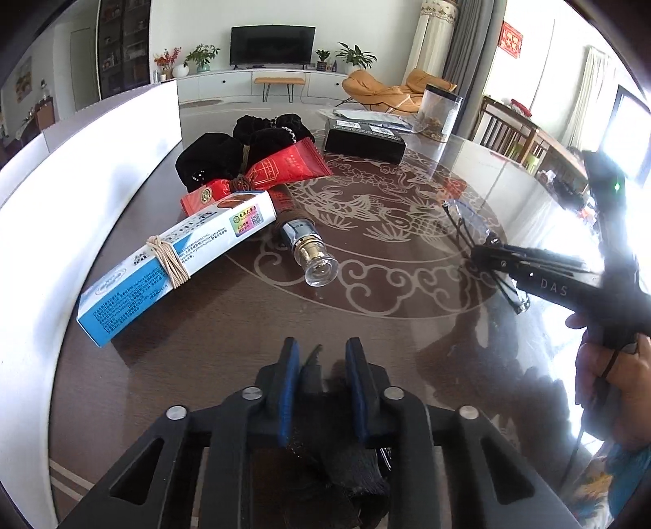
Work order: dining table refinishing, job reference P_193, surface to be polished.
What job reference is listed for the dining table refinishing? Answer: The job reference is P_193.
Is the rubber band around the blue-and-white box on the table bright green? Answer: No, the band wrapped around that box is tan.
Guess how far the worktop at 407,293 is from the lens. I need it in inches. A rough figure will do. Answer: 7 inches
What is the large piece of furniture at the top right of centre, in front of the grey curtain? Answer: It is a tan, rounded armchair.
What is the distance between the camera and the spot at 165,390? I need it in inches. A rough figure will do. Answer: 4 inches
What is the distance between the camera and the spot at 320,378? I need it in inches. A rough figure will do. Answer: 5 inches
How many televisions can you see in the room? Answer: Just one.
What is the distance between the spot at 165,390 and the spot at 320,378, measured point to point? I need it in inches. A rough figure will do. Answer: 3 inches
